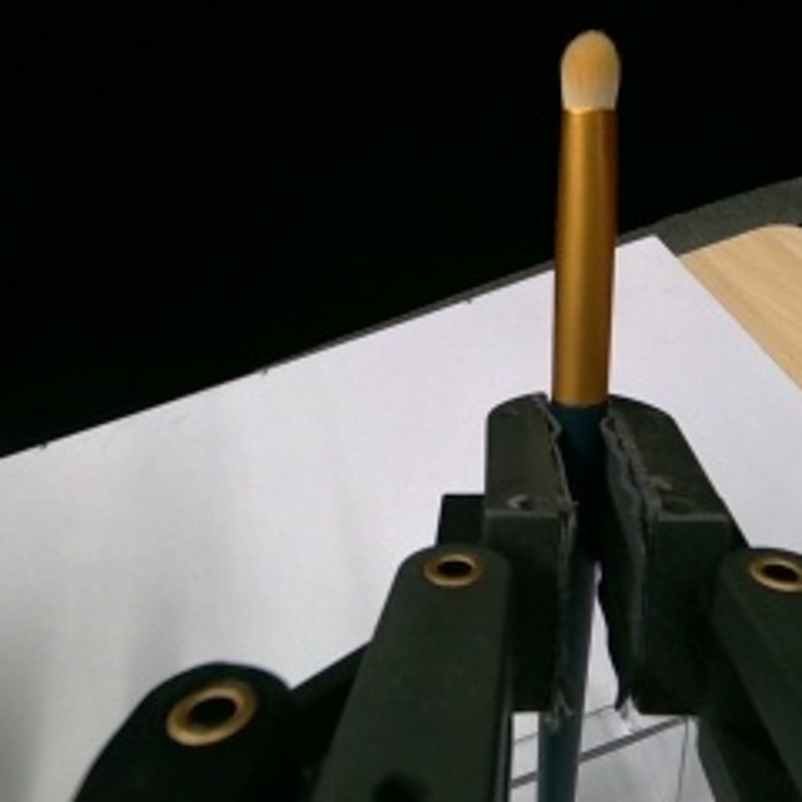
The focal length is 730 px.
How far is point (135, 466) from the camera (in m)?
0.380
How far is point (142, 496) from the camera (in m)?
0.365
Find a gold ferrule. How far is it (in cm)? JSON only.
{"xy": [586, 232], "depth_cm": 8.9}
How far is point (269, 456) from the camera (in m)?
0.373
